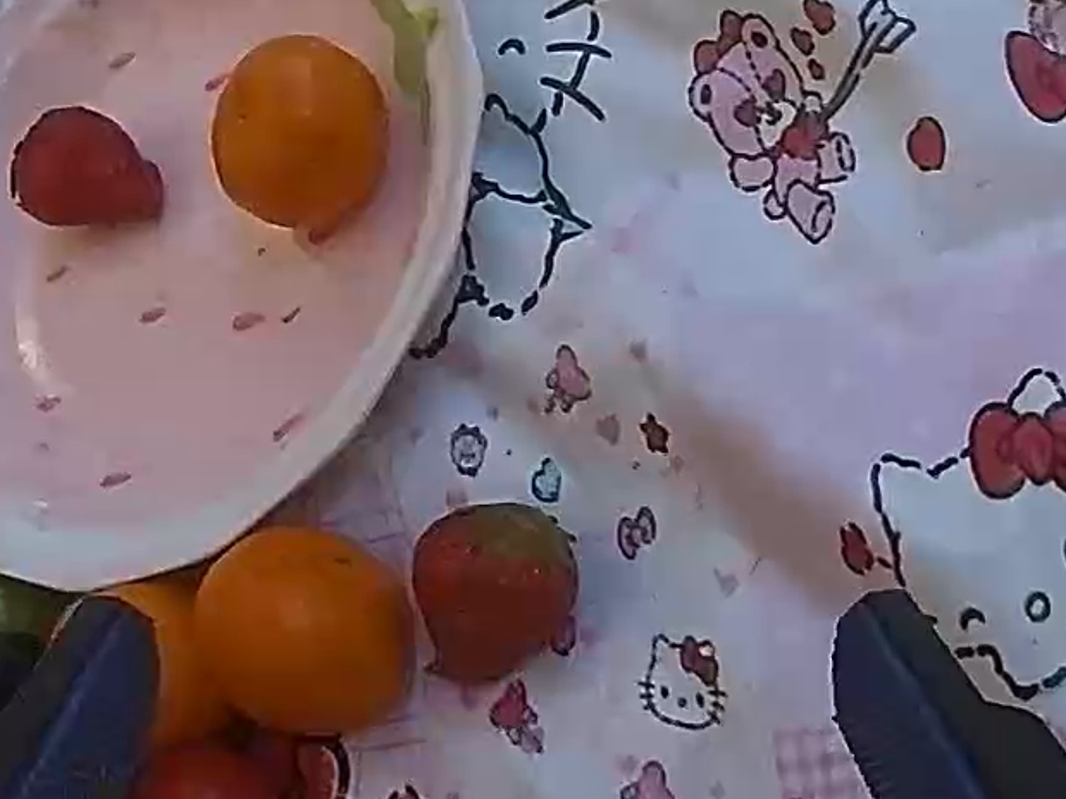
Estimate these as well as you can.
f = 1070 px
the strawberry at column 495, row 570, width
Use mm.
30
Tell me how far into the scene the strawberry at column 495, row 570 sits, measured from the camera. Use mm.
185
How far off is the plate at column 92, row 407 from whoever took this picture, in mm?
270
